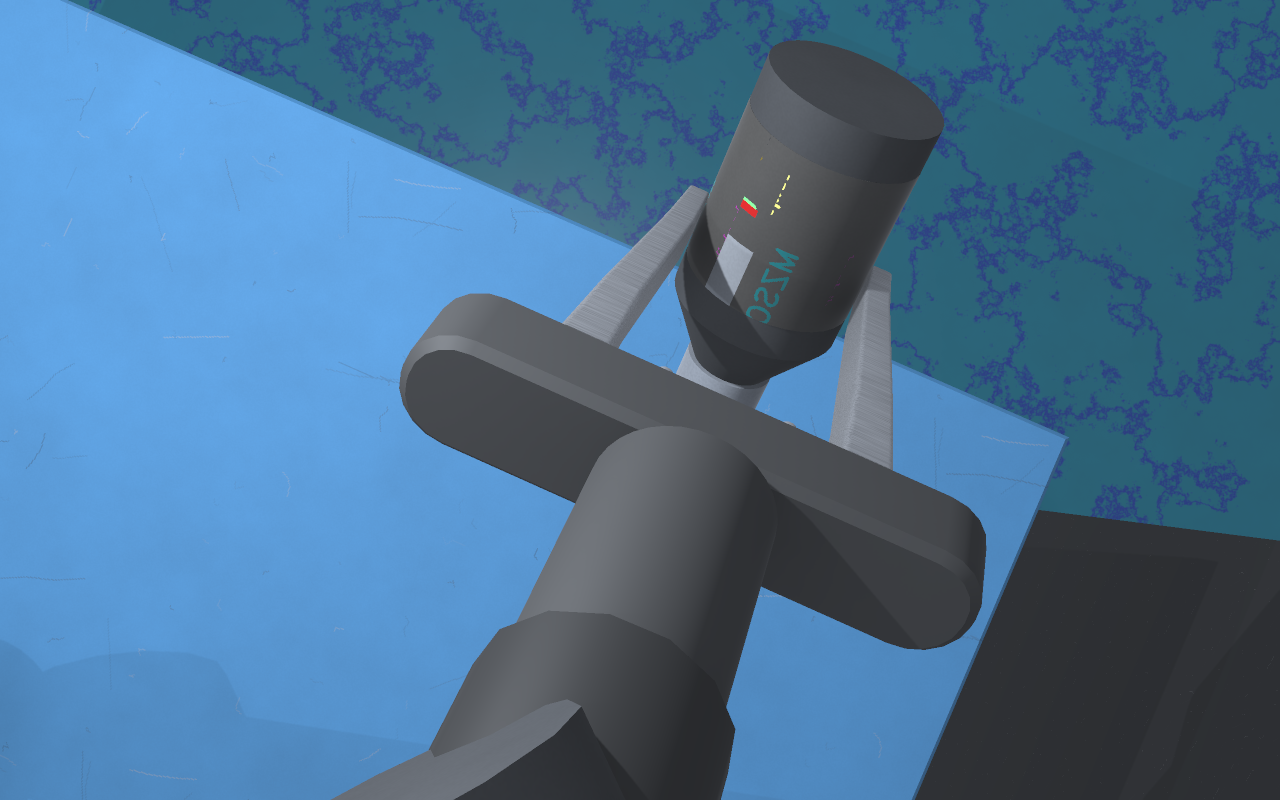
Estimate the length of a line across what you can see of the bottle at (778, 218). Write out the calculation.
Physical size: about 5.5 cm
Opposite edges: (711, 189), (874, 261)
Apparent size = sqrt((874 - 711)^2 + (261 - 189)^2) = 178 px
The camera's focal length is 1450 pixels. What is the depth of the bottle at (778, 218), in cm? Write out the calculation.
Depth = focal length * physical size / apparent size = 1450 * 5.5 / 178 = 44.8 cm
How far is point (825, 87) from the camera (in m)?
0.426
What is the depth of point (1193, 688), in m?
0.894
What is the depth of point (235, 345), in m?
0.745
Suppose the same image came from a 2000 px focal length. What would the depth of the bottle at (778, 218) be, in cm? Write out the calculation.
Depth = focal length * physical size / apparent size = 2000 * 5.5 / 178 = 61.8 cm
